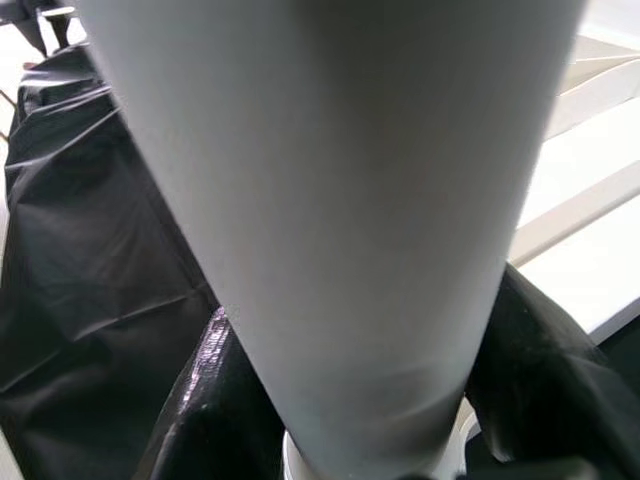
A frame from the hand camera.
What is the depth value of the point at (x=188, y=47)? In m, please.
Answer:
0.036 m
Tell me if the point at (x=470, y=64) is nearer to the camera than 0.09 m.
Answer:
yes
